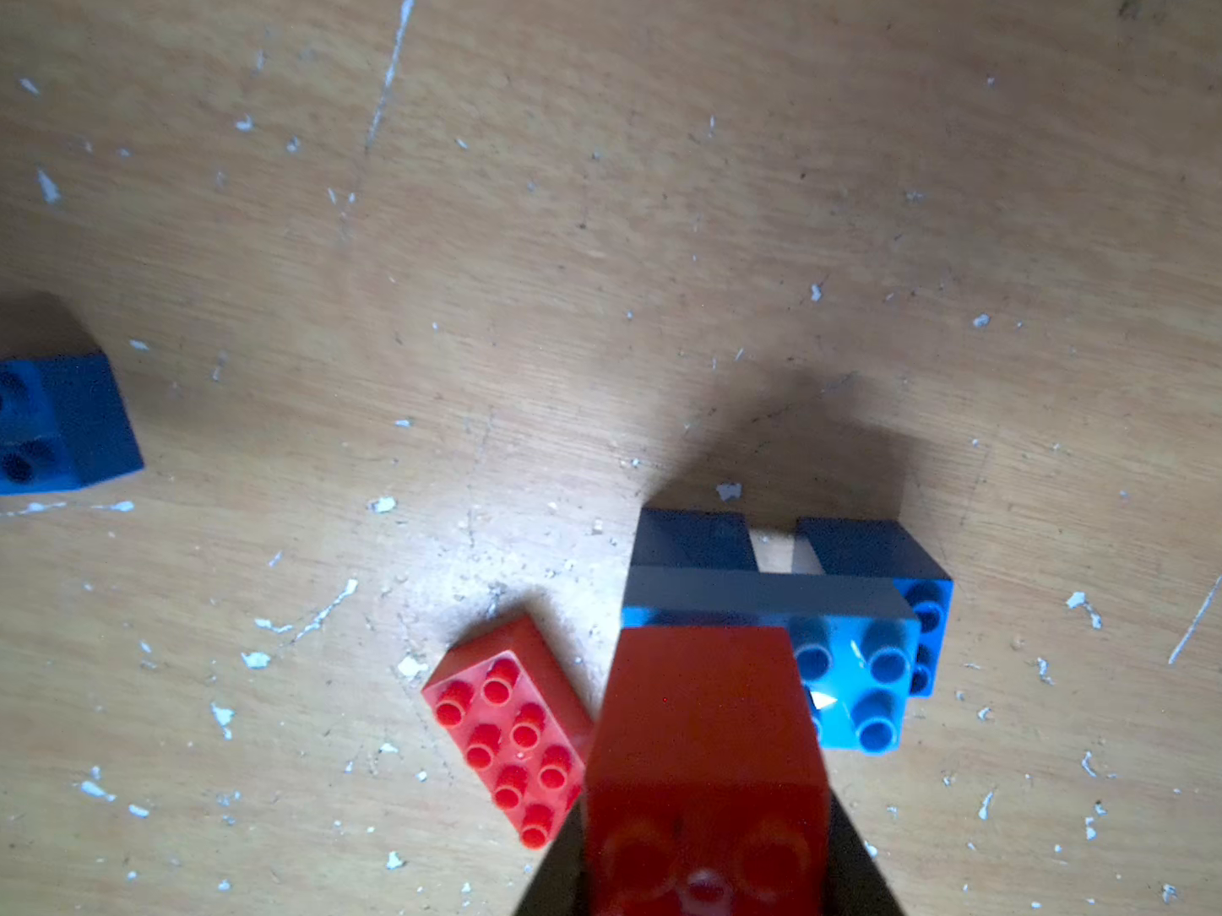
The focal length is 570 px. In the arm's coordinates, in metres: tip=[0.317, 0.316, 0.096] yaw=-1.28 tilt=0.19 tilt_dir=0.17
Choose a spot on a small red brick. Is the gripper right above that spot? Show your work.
Small red brick: at (709, 784)
Going straight down, the gripper lands at: (689, 821)
Gap right in the image ≈ 0.002 m
Gap up in the image ≈ 0.025 m
Image right, in the arm's axes = (cos(yaw), sin(yaw)) = (cos(-1.28), sin(-1.28)) = (0.287, -0.958)
Image up, in the arm's axes = (-sin(yaw), cos(yaw)) = (0.958, 0.287)
Move = gap right · image right + gap up · image up = 0.002 · (0.287, -0.958) + 0.025 · (0.958, 0.287) = (0.025, 0.005) m
Target = tip + move = (0.317, 0.316) + (0.025, 0.005) = (0.342, 0.321) m
Length of the move = √(0.025² + 0.005²) = 0.025 m
Lined up (within 0.02 m)? 0.025 ≥ 0.02, so no
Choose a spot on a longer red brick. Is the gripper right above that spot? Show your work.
Longer red brick: at (509, 750)
Going straight down, the gripper lands at: (689, 821)
Gap right in the image ≈ -0.052 m
Gap up in the image ≈ -0.042 m, after correcting for the viewing angle (in raw pixels, the point is above the landing spot)
Image right, in the arm's axes = (cos(yaw), sin(yaw)) = (cos(-1.28), sin(-1.28)) = (0.287, -0.958)
Image up, in the arm's axes = (-sin(yaw), cos(yaw)) = (0.958, 0.287)
Move = gap right · image right + gap up · image up = -0.052 · (0.287, -0.958) + (-0.042) · (0.958, 0.287) = (-0.055, 0.038) m
Target = tip + move = (0.317, 0.316) + (-0.055, 0.038) = (0.262, 0.354) m
Length of the move = √((-0.055)² + 0.038²) = 0.067 m
Lined up (within 0.02 m)? 0.067 ≥ 0.02, so no
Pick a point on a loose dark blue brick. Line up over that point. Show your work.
Loose dark blue brick: at (24, 426)
Going straight down, the gripper lands at: (689, 821)
Gap right in the image ≈ -0.164 m
Gap up in the image ≈ 0.050 m
Image right, in the arm's axes = (cos(yaw), sin(yaw)) = (cos(-1.28), sin(-1.28)) = (0.287, -0.958)
Image up, in the arm's axes = (-sin(yaw), cos(yaw)) = (0.958, 0.287)
Move = gap right · image right + gap up · image up = -0.164 · (0.287, -0.958) + 0.050 · (0.958, 0.287) = (0.001, 0.171) m
Target = tip + move = (0.317, 0.316) + (0.001, 0.171) = (0.318, 0.487) m
Length of the move = √(0.001² + 0.171²) = 0.171 m
Lined up to begin with (within 0.02 m)? 0.171 ≥ 0.02, so no
